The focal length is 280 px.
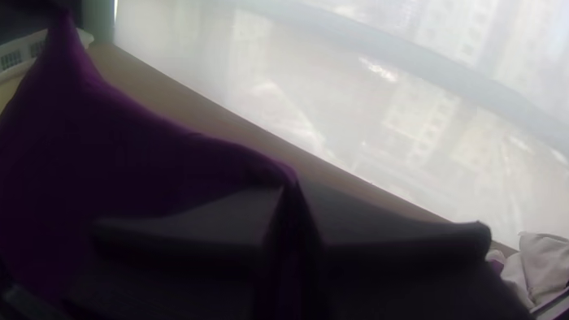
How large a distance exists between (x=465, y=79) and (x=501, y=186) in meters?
0.284

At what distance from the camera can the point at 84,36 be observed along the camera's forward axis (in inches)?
26.39

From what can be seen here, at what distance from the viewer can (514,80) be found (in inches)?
16.13

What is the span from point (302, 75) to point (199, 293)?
69.3 centimetres

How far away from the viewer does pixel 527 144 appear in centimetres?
44.7

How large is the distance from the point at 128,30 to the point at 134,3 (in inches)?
5.58

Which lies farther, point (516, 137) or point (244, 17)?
point (244, 17)

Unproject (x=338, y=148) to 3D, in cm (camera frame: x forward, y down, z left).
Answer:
(72.9, -2.9, -14.2)

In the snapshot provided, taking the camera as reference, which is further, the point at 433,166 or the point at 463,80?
the point at 433,166

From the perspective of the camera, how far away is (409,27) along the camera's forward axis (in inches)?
19.22

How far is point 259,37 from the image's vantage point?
699 millimetres

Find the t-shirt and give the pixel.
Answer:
(106,160)

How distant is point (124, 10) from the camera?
3.082ft

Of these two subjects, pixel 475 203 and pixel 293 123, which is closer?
pixel 475 203

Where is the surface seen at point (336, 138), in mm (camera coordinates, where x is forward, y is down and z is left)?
(719, -55, -136)

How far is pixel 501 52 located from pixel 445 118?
19.6cm

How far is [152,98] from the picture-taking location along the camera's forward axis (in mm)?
527

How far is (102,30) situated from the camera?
1.118 metres
